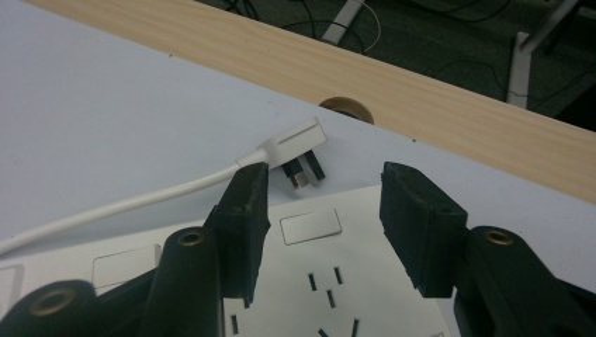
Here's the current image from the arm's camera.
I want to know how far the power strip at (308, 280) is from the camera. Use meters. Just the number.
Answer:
0.142
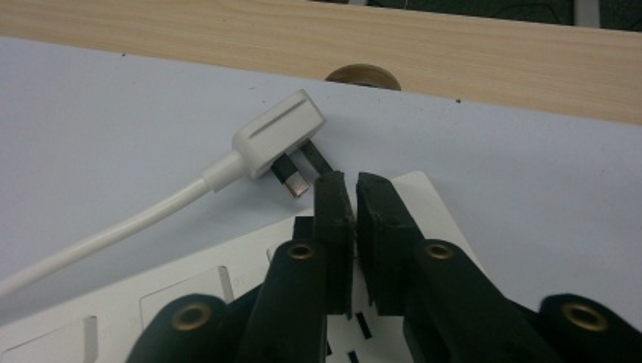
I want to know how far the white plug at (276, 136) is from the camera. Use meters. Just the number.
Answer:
0.124
